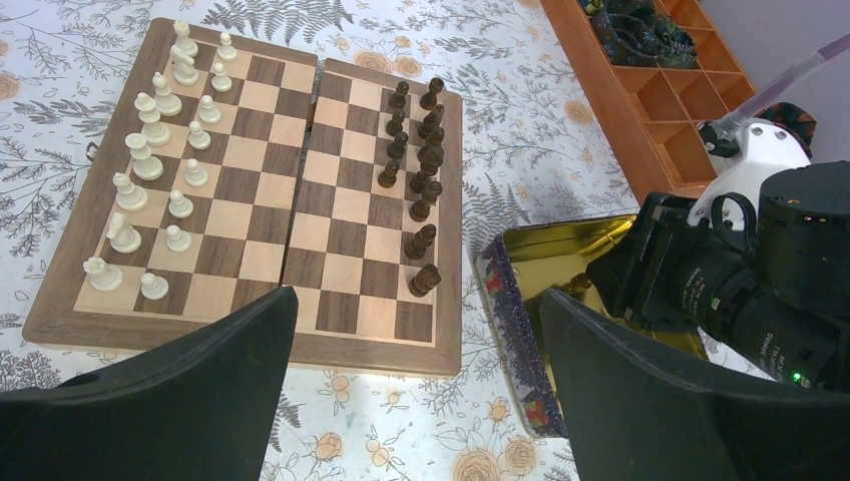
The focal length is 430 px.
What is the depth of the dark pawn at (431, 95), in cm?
41.7
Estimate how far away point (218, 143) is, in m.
0.347
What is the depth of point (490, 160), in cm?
46.5
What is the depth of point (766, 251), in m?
0.211
